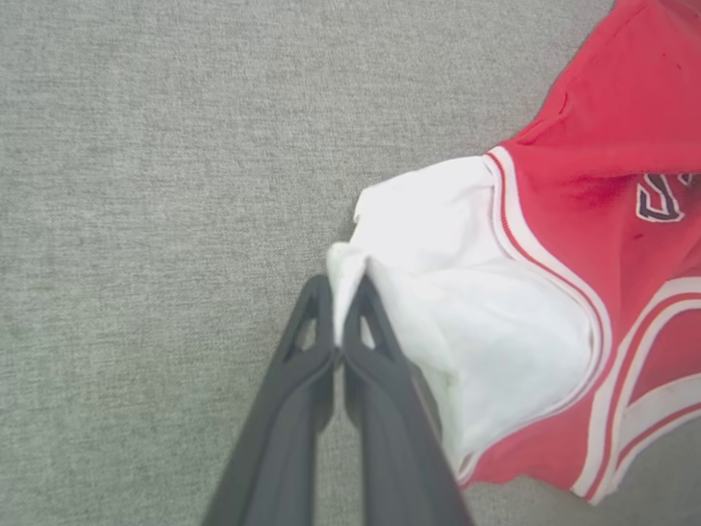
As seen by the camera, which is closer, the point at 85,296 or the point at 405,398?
the point at 405,398

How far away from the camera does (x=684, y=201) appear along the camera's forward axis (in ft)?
0.75

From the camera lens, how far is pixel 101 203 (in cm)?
16.2

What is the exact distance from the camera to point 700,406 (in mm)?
219

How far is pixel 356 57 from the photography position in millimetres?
210

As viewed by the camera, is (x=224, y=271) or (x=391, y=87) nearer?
(x=224, y=271)

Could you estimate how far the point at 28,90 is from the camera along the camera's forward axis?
0.543 feet

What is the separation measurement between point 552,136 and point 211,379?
0.19m

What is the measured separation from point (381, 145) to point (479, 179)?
43 millimetres

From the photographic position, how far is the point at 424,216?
0.18m

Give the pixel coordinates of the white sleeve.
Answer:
[475,307]

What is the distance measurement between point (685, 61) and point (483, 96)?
0.511 feet

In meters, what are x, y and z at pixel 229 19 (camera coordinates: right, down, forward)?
(-0.051, -0.103, 0.198)

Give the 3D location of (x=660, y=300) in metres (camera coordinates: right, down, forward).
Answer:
(0.144, 0.017, 0.215)

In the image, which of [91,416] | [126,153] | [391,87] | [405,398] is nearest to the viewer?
[405,398]

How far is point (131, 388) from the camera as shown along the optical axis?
15.3cm

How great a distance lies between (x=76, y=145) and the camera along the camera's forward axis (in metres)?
0.17

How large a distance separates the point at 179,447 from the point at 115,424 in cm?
2.1
